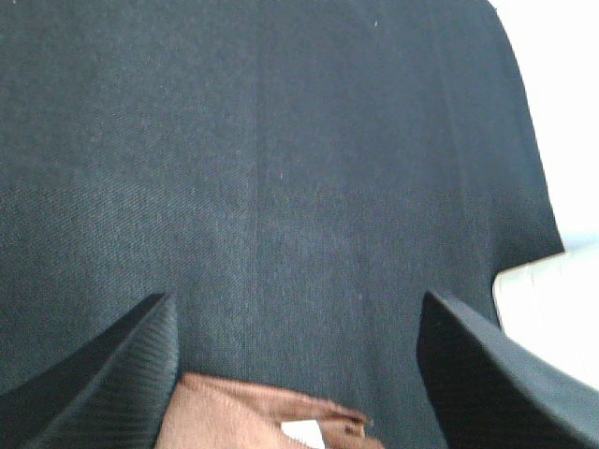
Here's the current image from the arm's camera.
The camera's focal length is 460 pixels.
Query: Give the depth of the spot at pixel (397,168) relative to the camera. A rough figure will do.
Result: About 46cm.
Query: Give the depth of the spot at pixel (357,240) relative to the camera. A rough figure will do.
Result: About 39cm.
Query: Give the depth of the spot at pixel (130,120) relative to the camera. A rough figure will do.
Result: About 29cm.
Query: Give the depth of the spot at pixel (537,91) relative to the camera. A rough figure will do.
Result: About 71cm.
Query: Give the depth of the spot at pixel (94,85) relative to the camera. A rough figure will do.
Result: About 28cm.
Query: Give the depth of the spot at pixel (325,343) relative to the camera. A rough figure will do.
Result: About 33cm.
